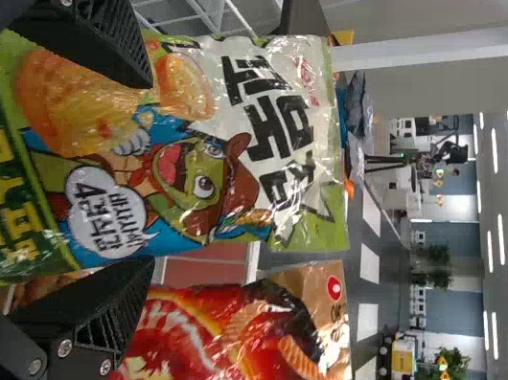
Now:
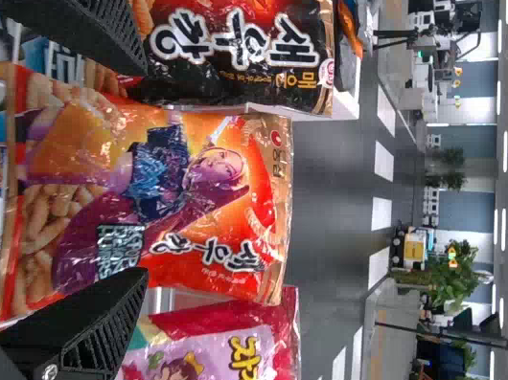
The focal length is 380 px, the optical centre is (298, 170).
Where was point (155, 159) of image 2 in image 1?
out of view
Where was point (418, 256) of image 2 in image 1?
[407, 367]
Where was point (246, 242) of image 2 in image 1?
out of view
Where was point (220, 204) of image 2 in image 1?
out of view
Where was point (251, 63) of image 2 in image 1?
out of view
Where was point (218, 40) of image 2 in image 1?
out of view
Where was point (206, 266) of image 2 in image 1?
out of view
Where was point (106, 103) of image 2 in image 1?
out of view
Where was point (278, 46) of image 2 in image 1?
out of view
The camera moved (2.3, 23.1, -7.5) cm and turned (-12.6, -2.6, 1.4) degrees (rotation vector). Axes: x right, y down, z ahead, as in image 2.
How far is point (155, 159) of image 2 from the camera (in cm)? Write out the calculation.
Same point in image 1: out of view, so can't triangulate
Estimated depth ~ 27.4 cm
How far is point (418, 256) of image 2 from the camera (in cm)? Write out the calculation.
Same point in image 1: (407, 367)
Lens distortion: small
Without the rotation = (407, 367) rotated by (12.6, 2.6, -1.4) degrees = (420, 270)
Disparity in y = 270 - 256 = 14 px
Pixels from centre = 270 - 170 = 100 px
Depth = (focal length * move down - pixels from centre * move ahead) / disparity = (380 * 23.1 - 100 * (-7.5)) / 14 = (8778 - (-750)) / 14 = 9528 / 14 = 680.6 cm
